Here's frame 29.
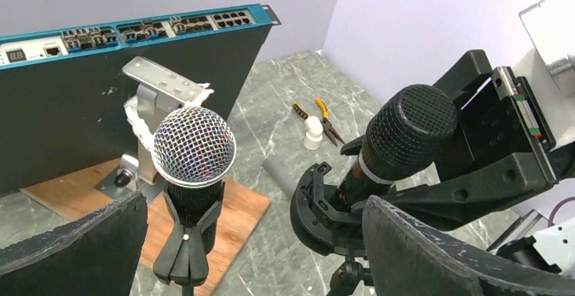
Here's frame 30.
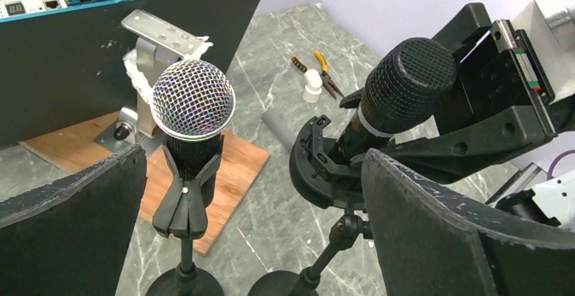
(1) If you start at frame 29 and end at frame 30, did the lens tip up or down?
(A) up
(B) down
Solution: (B)
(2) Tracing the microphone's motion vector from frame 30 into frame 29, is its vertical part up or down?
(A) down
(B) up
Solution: (A)
